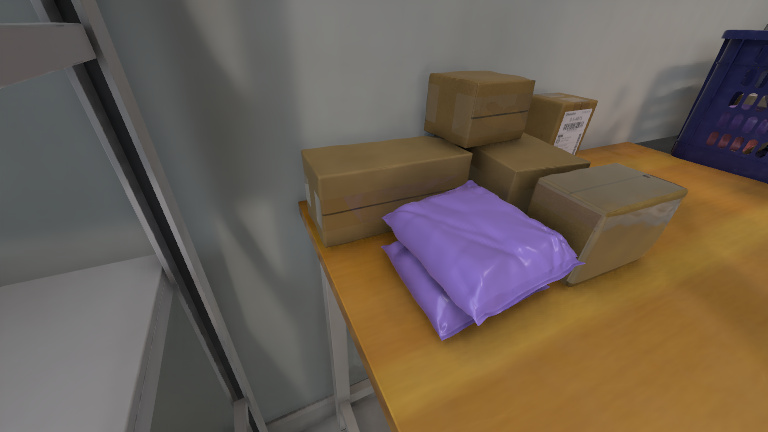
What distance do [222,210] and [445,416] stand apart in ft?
1.325

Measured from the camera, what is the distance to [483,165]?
1.411ft

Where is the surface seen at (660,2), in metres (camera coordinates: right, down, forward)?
(0.586, -0.452, 0.623)

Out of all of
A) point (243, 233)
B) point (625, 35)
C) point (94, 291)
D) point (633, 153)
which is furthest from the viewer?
point (633, 153)

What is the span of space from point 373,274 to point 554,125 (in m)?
0.434

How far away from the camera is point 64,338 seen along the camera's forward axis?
0.922 feet

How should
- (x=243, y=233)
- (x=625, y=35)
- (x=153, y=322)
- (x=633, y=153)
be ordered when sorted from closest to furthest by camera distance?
1. (x=153, y=322)
2. (x=243, y=233)
3. (x=625, y=35)
4. (x=633, y=153)

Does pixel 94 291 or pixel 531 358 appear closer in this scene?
pixel 531 358

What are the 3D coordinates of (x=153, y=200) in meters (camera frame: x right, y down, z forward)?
(-0.279, -0.019, 0.356)

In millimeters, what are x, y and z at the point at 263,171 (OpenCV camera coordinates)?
(-183, -68, 446)

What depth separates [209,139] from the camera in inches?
15.52

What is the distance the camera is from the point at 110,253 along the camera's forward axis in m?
0.413

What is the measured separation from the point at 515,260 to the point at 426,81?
0.341 metres

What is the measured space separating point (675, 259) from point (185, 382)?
0.865 metres

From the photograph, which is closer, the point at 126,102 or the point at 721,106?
the point at 126,102

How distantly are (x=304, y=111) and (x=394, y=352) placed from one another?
343 mm

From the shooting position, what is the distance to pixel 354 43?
0.411 meters

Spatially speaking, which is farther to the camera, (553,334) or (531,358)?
(553,334)

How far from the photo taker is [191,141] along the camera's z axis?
0.387 meters

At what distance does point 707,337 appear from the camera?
0.296 meters

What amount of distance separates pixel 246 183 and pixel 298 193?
0.263ft

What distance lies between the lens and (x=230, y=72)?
0.367m

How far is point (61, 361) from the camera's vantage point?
0.861 feet
